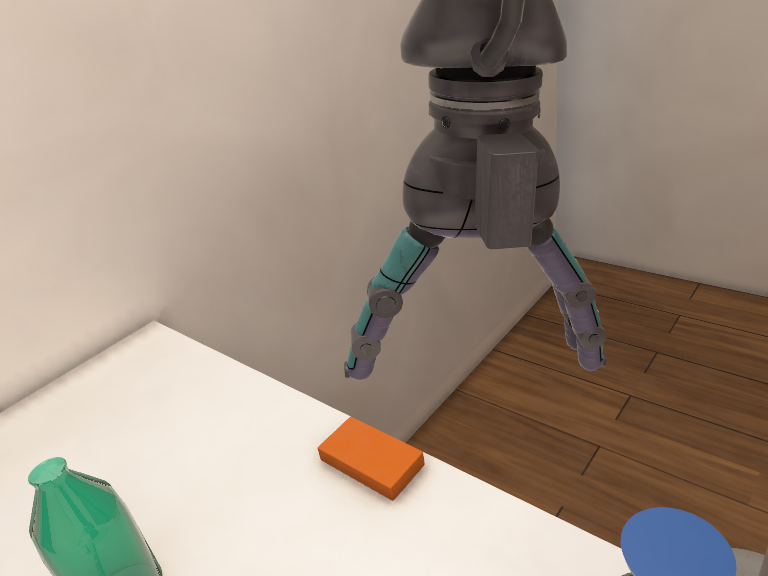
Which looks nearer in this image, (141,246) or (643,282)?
(141,246)

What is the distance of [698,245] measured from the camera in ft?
7.23

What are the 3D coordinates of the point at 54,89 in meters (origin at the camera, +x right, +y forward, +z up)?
(-0.454, 0.822, 0.273)

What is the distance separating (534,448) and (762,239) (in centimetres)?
112.9

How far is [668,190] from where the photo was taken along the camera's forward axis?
85.65 inches

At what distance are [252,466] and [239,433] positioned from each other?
0.06 meters

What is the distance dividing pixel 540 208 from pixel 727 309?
2232 millimetres

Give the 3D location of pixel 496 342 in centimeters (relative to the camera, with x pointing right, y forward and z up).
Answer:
(40.0, 212.1, -19.4)

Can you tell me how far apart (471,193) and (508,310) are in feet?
6.51

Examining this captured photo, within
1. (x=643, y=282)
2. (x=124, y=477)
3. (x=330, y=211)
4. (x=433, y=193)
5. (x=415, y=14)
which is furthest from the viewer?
(x=643, y=282)

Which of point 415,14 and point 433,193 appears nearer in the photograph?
point 415,14

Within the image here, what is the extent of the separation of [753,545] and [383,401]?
93.5 centimetres

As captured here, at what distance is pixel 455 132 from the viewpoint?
19.8 cm

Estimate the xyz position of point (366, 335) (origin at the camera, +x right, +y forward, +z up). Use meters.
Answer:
(-0.007, 0.242, -0.019)

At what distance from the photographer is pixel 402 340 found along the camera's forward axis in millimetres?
1647

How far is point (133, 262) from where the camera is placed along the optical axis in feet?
3.19

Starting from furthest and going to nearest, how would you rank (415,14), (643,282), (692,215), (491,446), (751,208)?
(643,282)
(692,215)
(751,208)
(491,446)
(415,14)

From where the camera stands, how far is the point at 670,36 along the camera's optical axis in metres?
1.93

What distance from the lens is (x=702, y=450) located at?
161.7 cm

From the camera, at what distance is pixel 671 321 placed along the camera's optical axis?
2.10 m

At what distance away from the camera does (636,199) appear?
89.29 inches

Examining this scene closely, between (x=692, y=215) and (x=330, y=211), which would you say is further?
(x=692, y=215)

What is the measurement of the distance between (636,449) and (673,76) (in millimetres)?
1223
